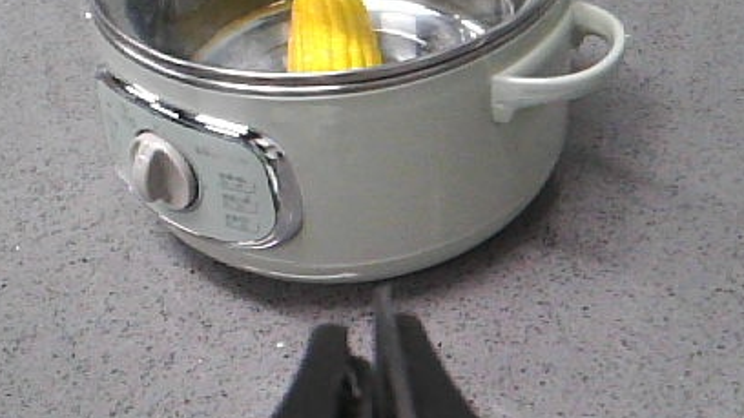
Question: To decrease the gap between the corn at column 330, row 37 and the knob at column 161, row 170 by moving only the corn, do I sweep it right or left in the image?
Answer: left

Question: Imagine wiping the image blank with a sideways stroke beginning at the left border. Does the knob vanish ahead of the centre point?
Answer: yes

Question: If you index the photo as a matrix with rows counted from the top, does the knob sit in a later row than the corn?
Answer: yes

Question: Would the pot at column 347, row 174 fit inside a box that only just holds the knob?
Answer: no

